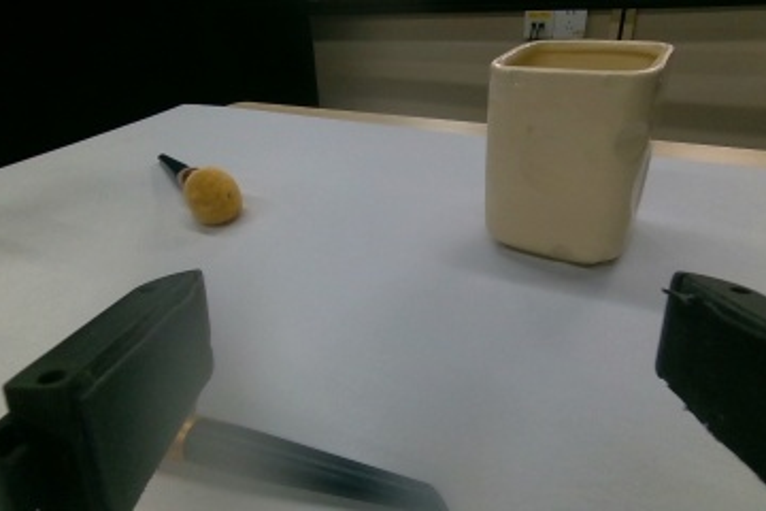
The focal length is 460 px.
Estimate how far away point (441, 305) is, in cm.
24.9
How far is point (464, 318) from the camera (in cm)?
23.9
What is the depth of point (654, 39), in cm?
125.7
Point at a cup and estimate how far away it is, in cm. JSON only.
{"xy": [571, 88], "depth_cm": 21.6}
